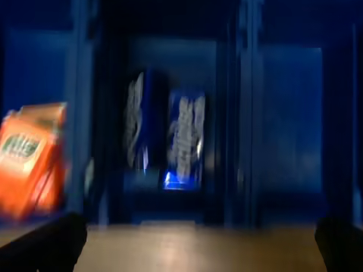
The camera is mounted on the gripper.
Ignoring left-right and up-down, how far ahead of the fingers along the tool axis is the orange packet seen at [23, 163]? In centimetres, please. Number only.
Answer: 6.1
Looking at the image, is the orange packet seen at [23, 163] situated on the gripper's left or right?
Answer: left
